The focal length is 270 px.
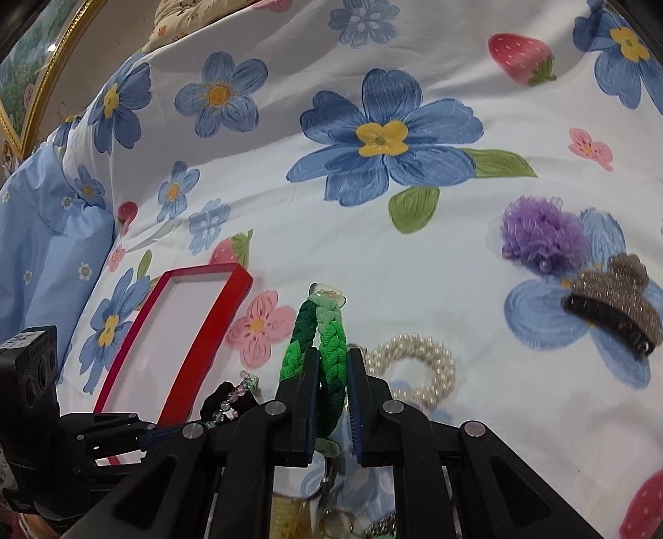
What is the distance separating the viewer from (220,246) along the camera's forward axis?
1.220ft

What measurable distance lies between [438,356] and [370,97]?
0.383 m

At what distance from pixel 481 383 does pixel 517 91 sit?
0.413m

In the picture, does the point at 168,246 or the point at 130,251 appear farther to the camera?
the point at 130,251

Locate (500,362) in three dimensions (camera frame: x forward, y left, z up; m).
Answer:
(0.142, -0.109, -0.058)

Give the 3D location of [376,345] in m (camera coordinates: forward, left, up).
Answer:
(0.189, -0.033, -0.055)

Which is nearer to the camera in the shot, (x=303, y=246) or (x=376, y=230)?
(x=376, y=230)

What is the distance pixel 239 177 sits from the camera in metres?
0.437

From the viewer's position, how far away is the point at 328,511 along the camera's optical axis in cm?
12.3

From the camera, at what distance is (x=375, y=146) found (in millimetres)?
356

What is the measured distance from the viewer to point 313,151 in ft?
1.294

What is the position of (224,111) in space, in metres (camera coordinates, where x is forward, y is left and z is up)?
(0.390, 0.186, 0.282)

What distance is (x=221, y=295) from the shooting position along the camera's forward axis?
263 millimetres

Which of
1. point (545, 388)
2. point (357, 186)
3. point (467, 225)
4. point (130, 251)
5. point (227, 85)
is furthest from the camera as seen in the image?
point (130, 251)

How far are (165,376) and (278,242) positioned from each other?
0.217m

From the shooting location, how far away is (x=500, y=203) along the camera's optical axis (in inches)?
8.76

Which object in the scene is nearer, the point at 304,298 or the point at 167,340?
the point at 304,298

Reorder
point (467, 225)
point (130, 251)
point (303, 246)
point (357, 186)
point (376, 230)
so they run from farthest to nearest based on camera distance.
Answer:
1. point (130, 251)
2. point (357, 186)
3. point (303, 246)
4. point (376, 230)
5. point (467, 225)

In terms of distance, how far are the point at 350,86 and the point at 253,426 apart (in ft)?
1.460

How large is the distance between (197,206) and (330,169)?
0.271 m

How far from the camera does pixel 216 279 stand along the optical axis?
0.324 meters

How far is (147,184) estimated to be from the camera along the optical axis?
0.516 meters

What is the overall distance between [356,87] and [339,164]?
14.3 cm
